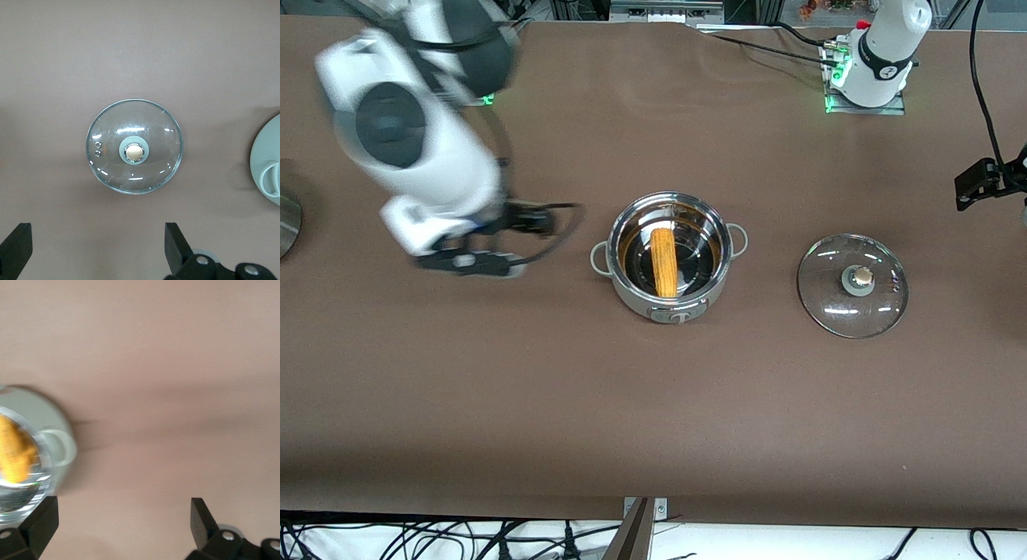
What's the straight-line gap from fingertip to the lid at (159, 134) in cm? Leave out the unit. 41.8
